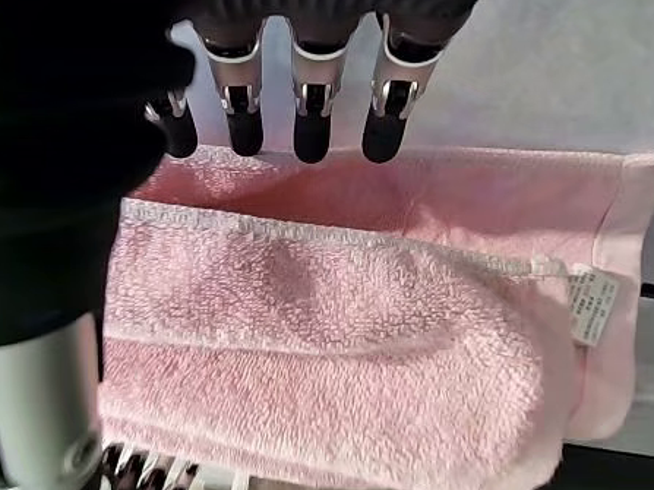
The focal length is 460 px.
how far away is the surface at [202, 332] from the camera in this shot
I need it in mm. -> I'd estimate 193 mm.
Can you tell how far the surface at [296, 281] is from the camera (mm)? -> Approximately 201 mm.
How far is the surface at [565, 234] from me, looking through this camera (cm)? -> The camera is 24.8 cm from the surface at [565, 234].
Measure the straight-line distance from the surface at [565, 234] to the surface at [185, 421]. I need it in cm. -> That's roughly 20.6 cm.
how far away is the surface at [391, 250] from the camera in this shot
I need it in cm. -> It's 20.2 cm away.
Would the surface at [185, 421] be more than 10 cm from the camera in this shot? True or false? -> true
